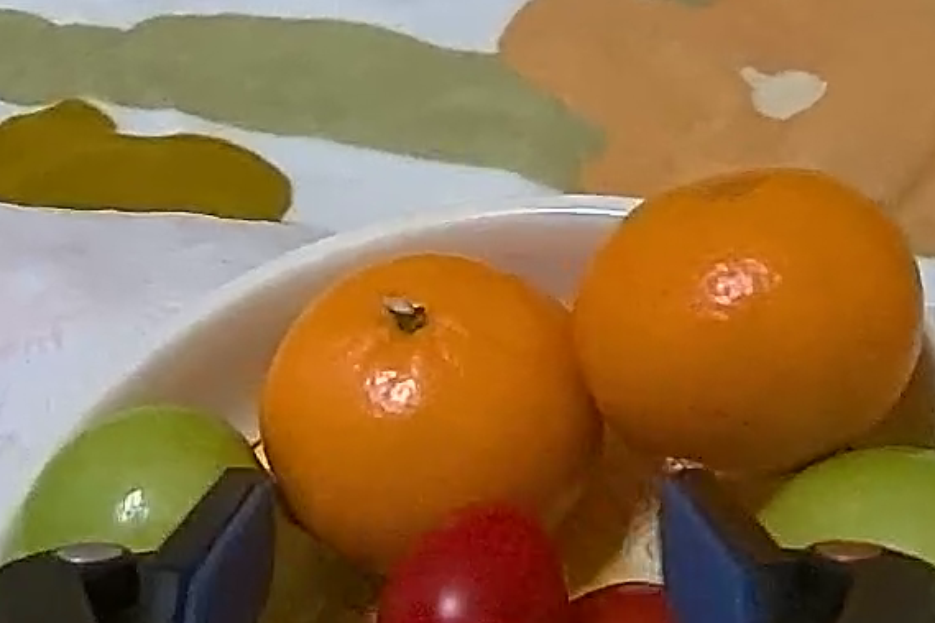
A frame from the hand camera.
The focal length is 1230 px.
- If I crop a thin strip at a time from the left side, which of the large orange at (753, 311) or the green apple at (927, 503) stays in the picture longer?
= the green apple
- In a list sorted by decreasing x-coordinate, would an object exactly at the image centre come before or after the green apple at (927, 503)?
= after
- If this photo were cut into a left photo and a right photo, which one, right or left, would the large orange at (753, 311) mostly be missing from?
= left
